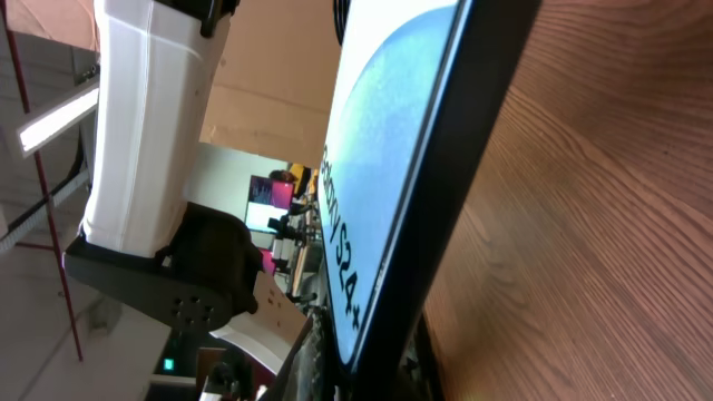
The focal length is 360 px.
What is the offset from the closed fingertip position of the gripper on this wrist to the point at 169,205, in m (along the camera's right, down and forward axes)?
(-0.131, -0.030, 0.163)

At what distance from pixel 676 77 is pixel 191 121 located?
348 mm

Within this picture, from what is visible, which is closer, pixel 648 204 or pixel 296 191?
pixel 648 204

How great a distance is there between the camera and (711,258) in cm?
22.2

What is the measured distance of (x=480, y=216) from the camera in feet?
1.595

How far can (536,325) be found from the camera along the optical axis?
348 mm

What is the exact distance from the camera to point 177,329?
29.8 cm

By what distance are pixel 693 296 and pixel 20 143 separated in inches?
124.52

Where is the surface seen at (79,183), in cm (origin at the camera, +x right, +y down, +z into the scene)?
(-262.1, -15.2, 342.3)

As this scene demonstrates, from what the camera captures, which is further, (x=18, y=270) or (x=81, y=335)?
(x=81, y=335)

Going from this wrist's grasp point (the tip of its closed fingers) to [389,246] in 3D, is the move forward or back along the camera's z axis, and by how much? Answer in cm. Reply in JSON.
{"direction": "back", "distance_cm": 4.6}

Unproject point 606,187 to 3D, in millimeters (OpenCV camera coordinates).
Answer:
(215, -10, 304)

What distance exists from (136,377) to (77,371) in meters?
0.552

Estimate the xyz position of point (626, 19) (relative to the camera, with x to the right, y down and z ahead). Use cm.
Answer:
(24.4, -16.1, 32.0)

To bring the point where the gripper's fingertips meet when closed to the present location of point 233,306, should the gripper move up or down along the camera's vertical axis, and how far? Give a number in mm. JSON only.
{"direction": "down", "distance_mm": 54}

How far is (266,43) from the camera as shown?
30.09 inches

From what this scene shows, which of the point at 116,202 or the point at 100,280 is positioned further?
the point at 100,280

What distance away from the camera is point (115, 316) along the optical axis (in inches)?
165.92

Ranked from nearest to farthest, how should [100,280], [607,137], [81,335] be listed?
[100,280]
[607,137]
[81,335]

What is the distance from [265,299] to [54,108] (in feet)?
10.135

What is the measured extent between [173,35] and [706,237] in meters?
0.337

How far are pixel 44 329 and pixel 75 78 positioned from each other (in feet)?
7.953

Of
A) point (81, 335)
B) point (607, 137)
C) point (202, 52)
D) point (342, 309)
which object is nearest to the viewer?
point (342, 309)

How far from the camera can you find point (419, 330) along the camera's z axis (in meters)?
0.574

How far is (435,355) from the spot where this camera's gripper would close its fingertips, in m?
0.489

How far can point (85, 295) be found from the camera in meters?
3.957

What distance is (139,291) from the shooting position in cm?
27.3
